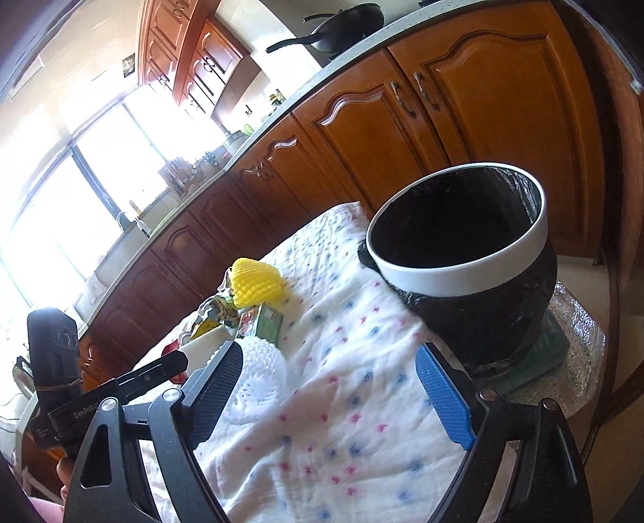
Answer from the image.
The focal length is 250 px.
Prompt: distance from camera to the bin seen at 463,278?
Response: 15.1 centimeters.

Prompt: distance from camera to the surface at 191,92?
Response: 125.1 centimeters.

Prompt: distance from camera to the surface at 492,356?
Response: 17.9 centimeters.

Prompt: distance from camera to the surface at 438,215?
Response: 29.1 centimeters.

